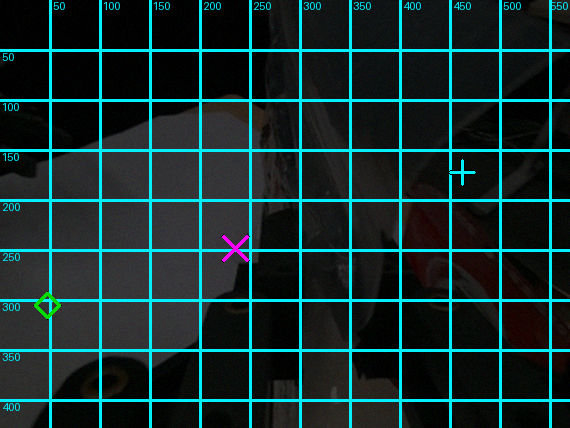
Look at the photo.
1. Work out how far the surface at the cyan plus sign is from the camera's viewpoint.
Roughly 172.1 cm
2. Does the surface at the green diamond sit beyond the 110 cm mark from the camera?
No
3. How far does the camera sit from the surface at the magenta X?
Roughly 50.1 cm
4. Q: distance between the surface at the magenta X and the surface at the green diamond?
Roughly 22.4 cm
